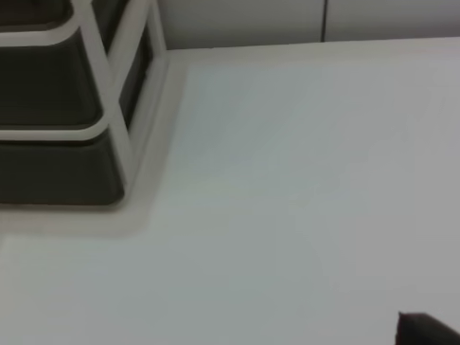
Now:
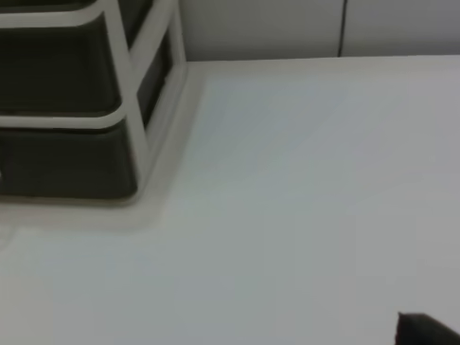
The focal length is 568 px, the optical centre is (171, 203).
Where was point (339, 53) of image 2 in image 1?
[322, 38]
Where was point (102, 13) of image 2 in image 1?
[78, 29]
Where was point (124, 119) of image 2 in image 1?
[107, 129]
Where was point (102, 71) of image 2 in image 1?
[82, 85]
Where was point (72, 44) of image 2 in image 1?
[49, 60]
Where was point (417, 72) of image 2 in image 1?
[400, 59]
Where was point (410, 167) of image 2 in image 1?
[392, 163]
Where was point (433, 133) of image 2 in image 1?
[415, 125]
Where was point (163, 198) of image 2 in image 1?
[148, 201]
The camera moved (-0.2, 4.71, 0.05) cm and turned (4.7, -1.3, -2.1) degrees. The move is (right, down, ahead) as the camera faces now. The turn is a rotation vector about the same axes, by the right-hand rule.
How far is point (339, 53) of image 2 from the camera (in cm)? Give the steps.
In image 1: (322, 38)
Lens distortion: small
With the camera's turn undone = (322, 38) rotated by (-4.7, 1.3, 2.1) degrees = (338, 92)
Parallax in y = 92 - 53 = 39 px
Pixels from centre = 92 - 203 = -111 px
Depth = (focal length * move down - pixels from centre * move ahead) / parallax = (568 * 4.71 - (-111) * 0.05) / 39 = (2675.28 - (-5.55)) / 39 = 2680.83 / 39 = 68.7 cm
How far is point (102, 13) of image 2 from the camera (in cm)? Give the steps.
In image 1: (78, 29)
Lens distortion: small
With the camera's turn undone = (78, 29) rotated by (-4.7, 1.3, 2.1) degrees = (98, 76)
Parallax in y = 76 - 13 = 63 px
Pixels from centre = 76 - 203 = -127 px
Depth = (focal length * move down - pixels from centre * move ahead) / parallax = (568 * 4.71 - (-127) * 0.05) / 63 = (2675.28 - (-6.35)) / 63 = 2681.63 / 63 = 42.6 cm
